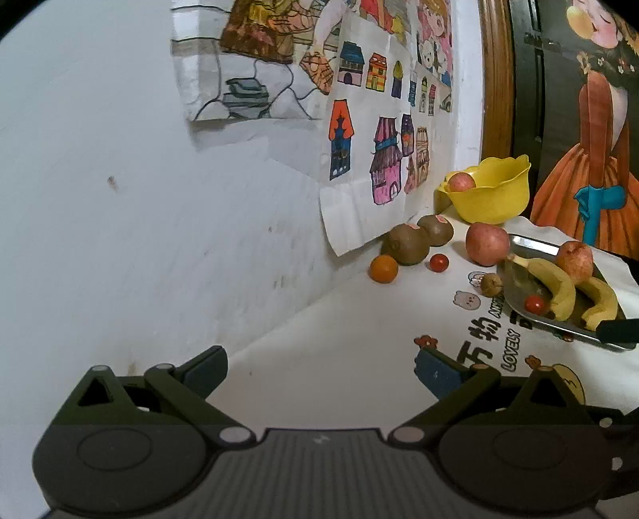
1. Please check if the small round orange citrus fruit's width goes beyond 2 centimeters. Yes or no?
Yes.
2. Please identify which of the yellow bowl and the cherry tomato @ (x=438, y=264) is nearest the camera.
The cherry tomato.
